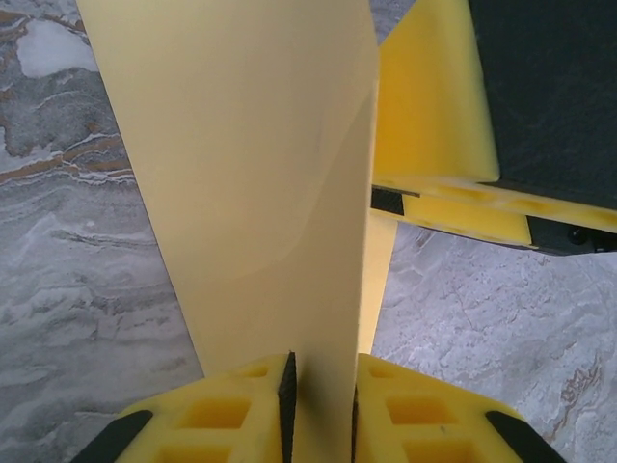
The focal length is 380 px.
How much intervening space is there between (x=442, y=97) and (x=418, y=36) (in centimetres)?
1.2

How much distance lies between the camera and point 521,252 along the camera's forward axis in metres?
0.203

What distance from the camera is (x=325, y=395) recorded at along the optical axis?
84 mm

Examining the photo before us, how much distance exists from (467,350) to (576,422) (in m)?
0.087

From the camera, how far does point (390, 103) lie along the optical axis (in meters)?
0.070

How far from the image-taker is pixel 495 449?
0.174 ft

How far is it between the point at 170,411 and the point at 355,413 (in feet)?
0.105

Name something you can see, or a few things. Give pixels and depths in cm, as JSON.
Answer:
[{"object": "sheet", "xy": [252, 174], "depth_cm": 11.5}]

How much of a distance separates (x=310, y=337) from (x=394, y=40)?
67 mm

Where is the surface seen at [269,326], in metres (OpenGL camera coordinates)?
(-0.013, -0.028, -0.111)

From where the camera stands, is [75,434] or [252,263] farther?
[252,263]

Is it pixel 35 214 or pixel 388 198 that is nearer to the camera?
pixel 35 214

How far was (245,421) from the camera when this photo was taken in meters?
0.061

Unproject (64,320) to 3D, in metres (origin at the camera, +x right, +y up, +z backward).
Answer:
(-0.062, -0.022, -0.093)

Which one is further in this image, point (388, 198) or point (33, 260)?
point (388, 198)

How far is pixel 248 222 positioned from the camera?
11.5cm

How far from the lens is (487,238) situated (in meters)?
0.123

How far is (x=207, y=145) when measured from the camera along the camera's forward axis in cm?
11.6
